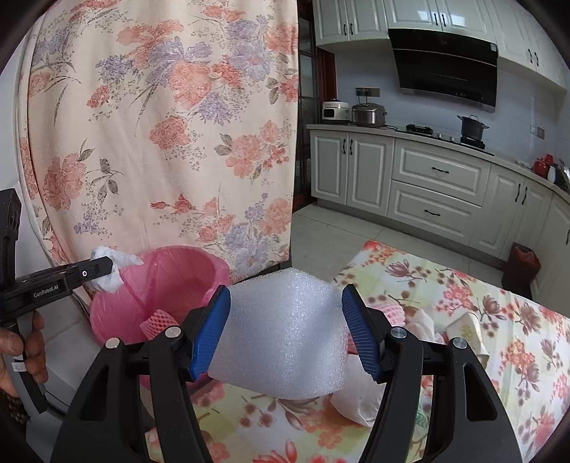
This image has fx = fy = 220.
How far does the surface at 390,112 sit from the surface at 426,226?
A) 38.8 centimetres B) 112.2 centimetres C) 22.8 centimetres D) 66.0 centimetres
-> B
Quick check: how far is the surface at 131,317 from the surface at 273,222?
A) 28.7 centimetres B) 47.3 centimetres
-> B
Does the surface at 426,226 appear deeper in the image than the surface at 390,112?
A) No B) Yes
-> A
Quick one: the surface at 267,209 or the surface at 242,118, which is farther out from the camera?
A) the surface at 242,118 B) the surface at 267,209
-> B
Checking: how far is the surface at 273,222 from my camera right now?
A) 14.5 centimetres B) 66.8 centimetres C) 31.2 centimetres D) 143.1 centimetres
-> B
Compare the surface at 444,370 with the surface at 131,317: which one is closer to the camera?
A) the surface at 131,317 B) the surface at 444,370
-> B
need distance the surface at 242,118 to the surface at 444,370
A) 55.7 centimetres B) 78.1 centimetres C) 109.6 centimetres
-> A
